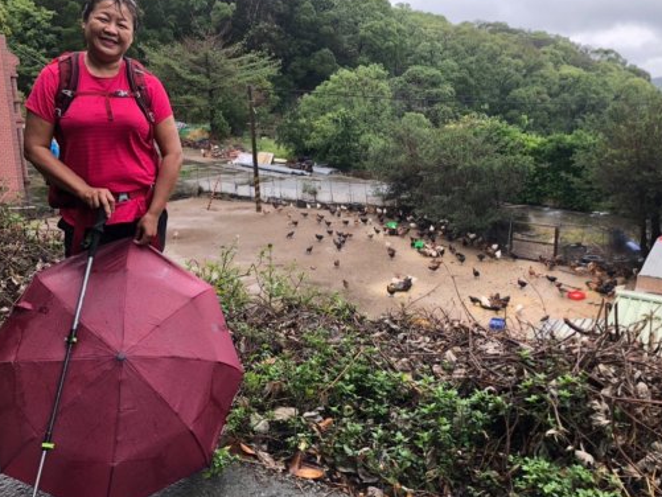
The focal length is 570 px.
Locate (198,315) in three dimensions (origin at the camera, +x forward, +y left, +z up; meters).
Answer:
(2.11, 0.48, -0.24)

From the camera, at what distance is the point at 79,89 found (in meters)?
2.28

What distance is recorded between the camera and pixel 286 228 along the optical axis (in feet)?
73.1

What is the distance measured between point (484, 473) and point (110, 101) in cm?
228

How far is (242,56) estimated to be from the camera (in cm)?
4242

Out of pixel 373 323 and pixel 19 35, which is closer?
pixel 373 323

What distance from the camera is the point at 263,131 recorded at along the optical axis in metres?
42.1

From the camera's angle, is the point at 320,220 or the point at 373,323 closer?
the point at 373,323

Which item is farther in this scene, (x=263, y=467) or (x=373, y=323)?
(x=373, y=323)

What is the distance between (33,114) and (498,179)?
20.6m

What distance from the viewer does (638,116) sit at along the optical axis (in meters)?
19.8

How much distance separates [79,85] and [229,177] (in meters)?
28.9

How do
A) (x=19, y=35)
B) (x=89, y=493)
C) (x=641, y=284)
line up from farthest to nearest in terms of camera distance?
(x=19, y=35) > (x=641, y=284) > (x=89, y=493)

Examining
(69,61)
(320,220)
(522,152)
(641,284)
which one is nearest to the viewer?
(69,61)

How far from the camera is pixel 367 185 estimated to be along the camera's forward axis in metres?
29.3

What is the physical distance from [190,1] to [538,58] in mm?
37977

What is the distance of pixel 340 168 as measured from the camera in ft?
113

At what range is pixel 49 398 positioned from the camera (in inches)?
75.1

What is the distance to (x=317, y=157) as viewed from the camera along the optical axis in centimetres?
3541

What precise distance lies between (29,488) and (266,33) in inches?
1921

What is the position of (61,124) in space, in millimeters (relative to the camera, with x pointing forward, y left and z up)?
(2275, 1055, 485)

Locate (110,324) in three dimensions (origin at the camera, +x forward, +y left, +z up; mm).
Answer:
(1944, 734, -253)

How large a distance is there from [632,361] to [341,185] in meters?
26.8
